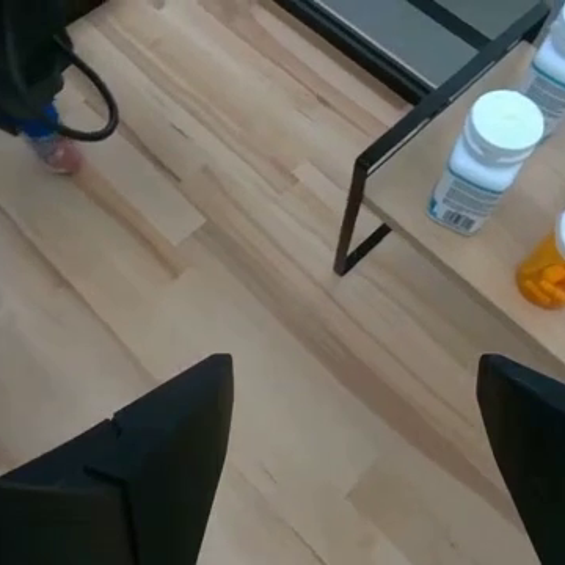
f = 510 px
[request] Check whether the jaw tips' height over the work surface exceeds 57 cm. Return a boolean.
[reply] False
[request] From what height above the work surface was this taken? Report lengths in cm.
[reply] Approx. 44.5 cm
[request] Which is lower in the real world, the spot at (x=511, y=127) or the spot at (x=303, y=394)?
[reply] The spot at (x=303, y=394)
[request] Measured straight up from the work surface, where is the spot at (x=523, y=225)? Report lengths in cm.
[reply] Approx. 14.8 cm
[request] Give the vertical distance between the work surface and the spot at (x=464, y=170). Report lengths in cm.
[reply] Approx. 20.7 cm
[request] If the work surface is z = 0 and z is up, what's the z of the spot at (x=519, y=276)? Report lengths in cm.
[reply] Approx. 15.4 cm
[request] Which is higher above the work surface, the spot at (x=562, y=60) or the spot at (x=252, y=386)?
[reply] The spot at (x=562, y=60)
